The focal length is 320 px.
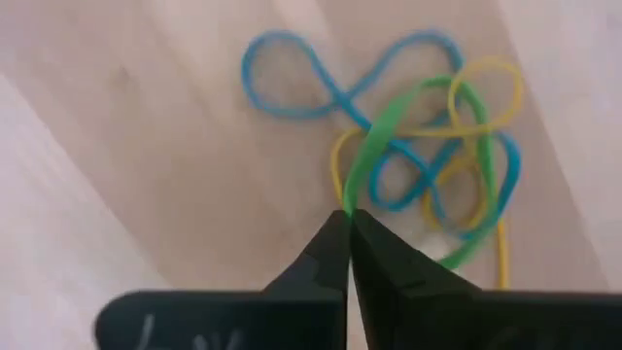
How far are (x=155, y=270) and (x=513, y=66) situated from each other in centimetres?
13.6

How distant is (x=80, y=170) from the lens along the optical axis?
10.1 centimetres

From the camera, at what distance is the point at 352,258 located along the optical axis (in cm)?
9.1

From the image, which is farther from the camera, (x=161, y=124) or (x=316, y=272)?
(x=161, y=124)

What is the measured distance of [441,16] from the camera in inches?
3.65

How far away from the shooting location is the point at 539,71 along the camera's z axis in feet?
0.32

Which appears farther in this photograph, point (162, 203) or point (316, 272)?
point (162, 203)

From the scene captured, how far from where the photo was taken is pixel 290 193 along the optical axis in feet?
0.34

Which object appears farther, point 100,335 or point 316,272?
point 316,272

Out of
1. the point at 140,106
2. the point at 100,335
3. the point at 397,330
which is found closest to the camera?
the point at 100,335

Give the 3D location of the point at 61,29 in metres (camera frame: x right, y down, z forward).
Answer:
(-0.072, -0.042, 0.091)

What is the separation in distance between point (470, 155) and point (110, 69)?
11.7cm

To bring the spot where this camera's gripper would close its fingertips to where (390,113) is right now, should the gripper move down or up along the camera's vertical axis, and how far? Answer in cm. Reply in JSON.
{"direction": "up", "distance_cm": 3.7}

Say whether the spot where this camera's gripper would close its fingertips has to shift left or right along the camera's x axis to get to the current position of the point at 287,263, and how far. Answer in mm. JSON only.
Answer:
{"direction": "left", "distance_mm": 18}

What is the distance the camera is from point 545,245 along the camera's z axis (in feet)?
0.37

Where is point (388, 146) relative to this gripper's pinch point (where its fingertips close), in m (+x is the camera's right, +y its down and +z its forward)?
(0.015, -0.027, -0.006)

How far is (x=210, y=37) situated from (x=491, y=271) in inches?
4.88

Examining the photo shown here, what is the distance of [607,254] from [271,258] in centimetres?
12.1

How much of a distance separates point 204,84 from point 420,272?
0.259 ft

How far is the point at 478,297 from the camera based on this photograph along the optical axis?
0.121 feet

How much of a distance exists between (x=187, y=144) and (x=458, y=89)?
3.43 inches

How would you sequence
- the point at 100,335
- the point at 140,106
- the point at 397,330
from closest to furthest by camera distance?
the point at 100,335 < the point at 397,330 < the point at 140,106

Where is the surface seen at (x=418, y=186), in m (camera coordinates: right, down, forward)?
(0.037, 0.004, 0.107)

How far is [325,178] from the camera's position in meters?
0.10

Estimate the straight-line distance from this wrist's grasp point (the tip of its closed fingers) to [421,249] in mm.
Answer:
31

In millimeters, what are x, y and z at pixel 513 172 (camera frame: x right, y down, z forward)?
(68, 0, 105)

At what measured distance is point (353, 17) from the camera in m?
0.09
